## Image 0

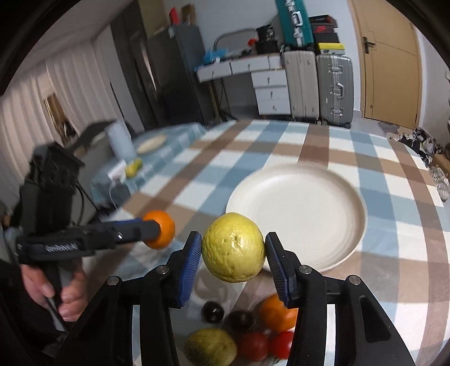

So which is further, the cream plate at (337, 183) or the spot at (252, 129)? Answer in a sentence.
That would be the spot at (252, 129).

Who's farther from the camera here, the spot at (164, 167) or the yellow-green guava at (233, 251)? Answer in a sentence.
The spot at (164, 167) is farther.

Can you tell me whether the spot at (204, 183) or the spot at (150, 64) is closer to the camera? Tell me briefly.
Looks like the spot at (204, 183).

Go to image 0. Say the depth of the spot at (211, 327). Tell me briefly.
Estimated at 14.9 cm.

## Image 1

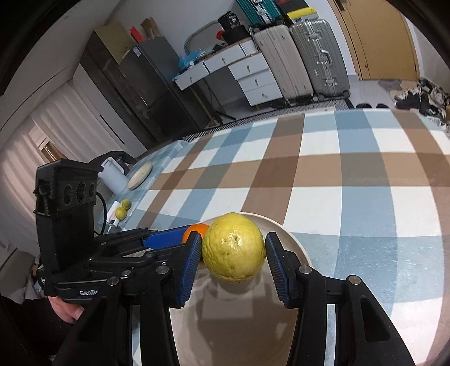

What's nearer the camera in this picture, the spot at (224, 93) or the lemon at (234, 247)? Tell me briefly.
The lemon at (234, 247), I think.

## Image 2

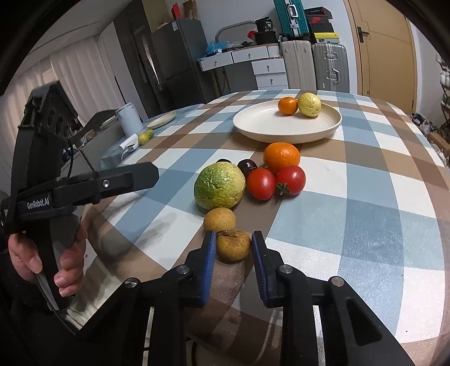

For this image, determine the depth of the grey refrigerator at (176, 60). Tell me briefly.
Close to 163.0 cm.

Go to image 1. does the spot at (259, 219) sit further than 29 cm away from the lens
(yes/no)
No

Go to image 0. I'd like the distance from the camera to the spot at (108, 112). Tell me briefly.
Maybe 235.1 cm.

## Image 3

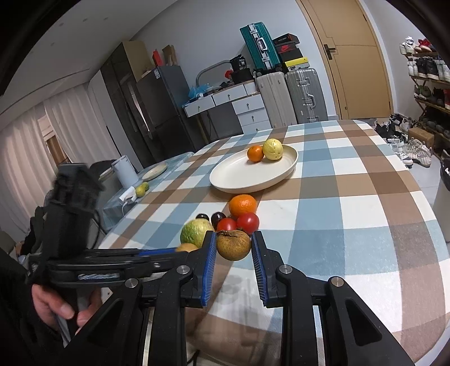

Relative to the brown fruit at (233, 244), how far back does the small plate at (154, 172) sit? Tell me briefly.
Around 94.6 cm, I think.

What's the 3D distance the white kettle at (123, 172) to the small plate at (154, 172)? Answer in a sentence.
My estimate is 27.2 cm.

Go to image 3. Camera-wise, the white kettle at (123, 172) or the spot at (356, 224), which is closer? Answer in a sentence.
It's the spot at (356, 224).

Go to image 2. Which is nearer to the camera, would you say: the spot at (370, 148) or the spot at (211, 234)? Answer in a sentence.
Pretty sure it's the spot at (211, 234).

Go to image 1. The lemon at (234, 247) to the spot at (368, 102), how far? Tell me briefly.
Close to 159.8 cm.

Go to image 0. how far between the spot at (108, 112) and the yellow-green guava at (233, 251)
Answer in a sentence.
I'd say 362.3 cm.

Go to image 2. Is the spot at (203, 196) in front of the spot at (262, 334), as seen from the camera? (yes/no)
No

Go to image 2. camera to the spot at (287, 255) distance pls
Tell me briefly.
Roughly 12.7 cm.

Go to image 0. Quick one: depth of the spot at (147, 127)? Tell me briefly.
Depth: 260.4 cm.

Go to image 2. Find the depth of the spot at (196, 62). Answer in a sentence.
I'd say 164.2 cm.

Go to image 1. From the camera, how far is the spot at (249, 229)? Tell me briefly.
About 11.3 cm from the camera.

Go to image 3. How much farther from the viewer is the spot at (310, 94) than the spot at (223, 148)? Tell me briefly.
By about 76.7 cm.

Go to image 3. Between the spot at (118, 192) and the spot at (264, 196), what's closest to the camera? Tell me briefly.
The spot at (264, 196).

